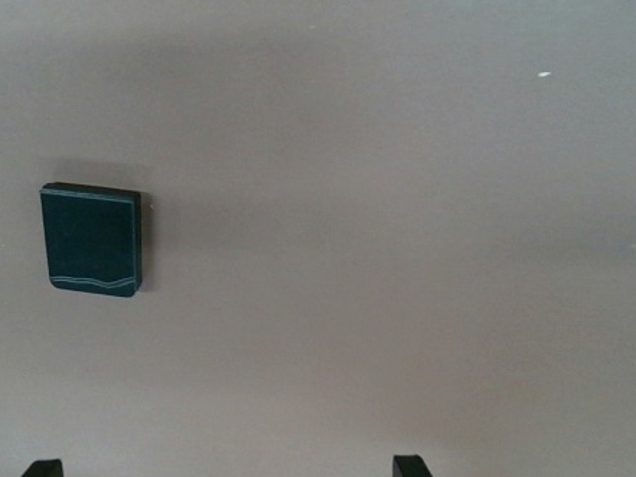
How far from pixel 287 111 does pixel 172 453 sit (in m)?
0.333

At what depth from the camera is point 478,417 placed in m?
0.464

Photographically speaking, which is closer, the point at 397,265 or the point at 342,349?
the point at 397,265

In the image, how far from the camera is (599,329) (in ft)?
1.396

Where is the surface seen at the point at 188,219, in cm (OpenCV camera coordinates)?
(-9.6, -1.4, 40.9)

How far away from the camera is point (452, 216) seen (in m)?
0.398

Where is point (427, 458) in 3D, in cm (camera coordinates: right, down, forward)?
(9.5, 19.1, 48.5)

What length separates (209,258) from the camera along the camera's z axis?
0.420m

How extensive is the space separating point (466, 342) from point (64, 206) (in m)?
0.318

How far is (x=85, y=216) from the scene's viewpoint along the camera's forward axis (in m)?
0.393

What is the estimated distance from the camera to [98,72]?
0.369m

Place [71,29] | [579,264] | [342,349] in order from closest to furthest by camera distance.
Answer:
[71,29], [579,264], [342,349]

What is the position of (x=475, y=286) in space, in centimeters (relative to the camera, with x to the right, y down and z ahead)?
(11.4, 3.5, 41.7)

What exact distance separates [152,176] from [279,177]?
3.63 inches

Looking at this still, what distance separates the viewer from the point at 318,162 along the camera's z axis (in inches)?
15.22

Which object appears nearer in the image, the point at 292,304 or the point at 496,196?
the point at 496,196

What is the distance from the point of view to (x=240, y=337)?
1.467ft

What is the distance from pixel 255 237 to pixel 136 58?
14.7 centimetres

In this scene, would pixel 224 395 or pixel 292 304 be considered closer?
pixel 292 304

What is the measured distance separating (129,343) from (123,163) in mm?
157

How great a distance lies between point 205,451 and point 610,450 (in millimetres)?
345

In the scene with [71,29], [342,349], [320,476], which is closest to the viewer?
[71,29]

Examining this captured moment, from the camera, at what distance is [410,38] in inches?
13.92
